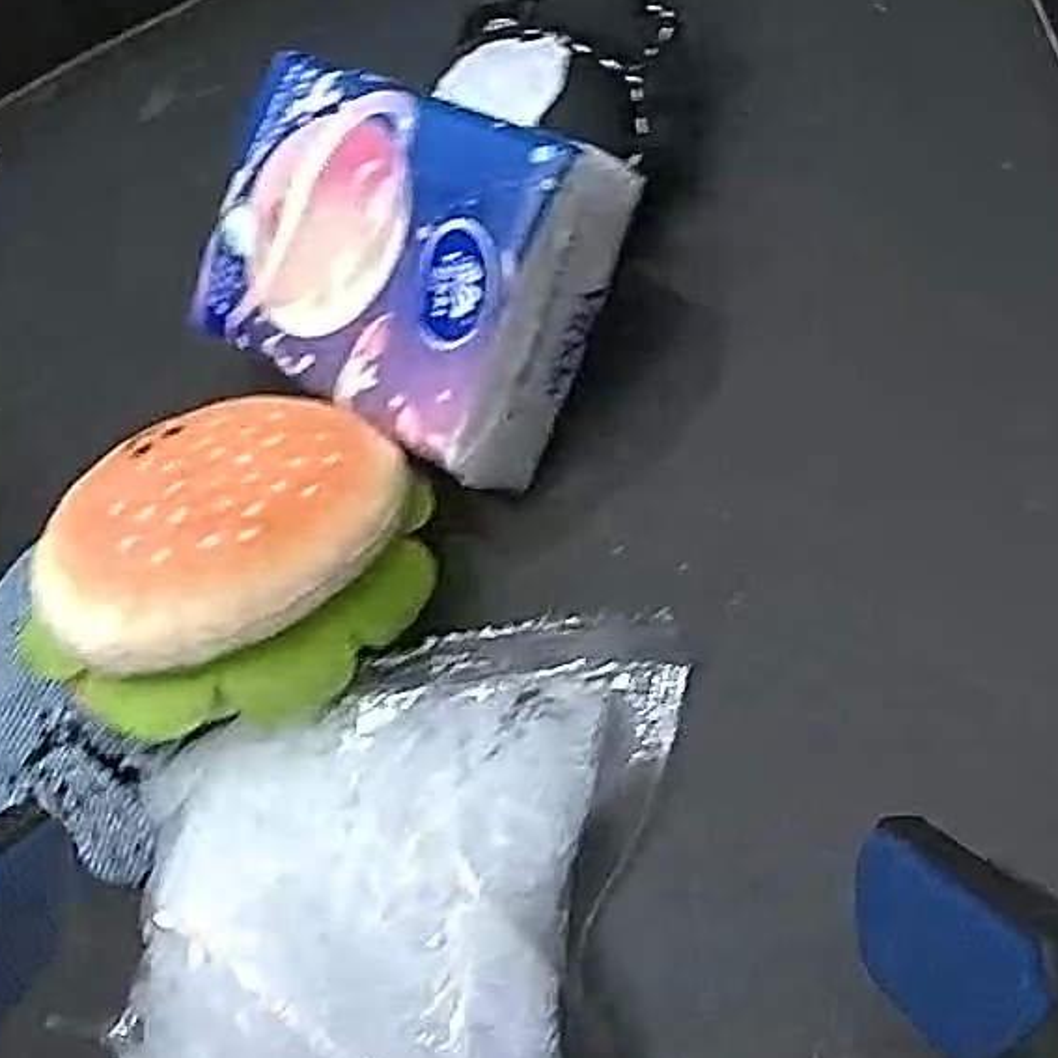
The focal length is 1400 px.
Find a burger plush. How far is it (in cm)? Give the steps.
Location: (217, 570)
Edge pixels: (83, 706), (374, 430)
Size in the image = sqrt((374 - 83)^2 + (706 - 430)^2) = 401 px
Physical size: about 5.9 cm
Depth = focal length * physical size / size in the image = 1400 * 5.9 / 401 = 20.6 cm
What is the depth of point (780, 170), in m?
0.224
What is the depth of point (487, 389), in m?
0.205
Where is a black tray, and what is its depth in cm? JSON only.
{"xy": [922, 411], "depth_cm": 19.4}
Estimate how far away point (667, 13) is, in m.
0.225
